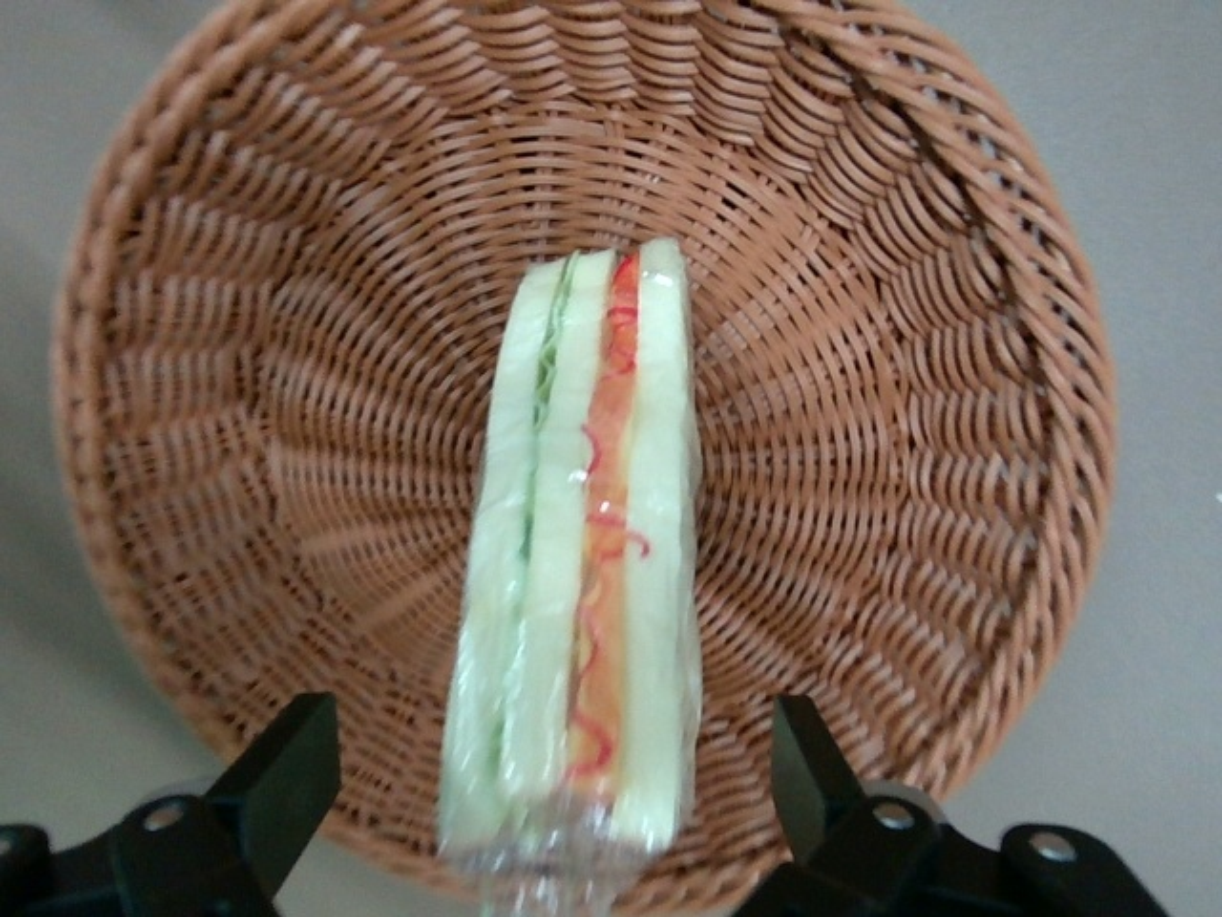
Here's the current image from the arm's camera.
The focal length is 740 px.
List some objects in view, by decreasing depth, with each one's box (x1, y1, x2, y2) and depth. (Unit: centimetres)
1. brown wicker basket: [55, 0, 1113, 911], 23.7 cm
2. wrapped sandwich: [439, 239, 701, 911], 15.1 cm

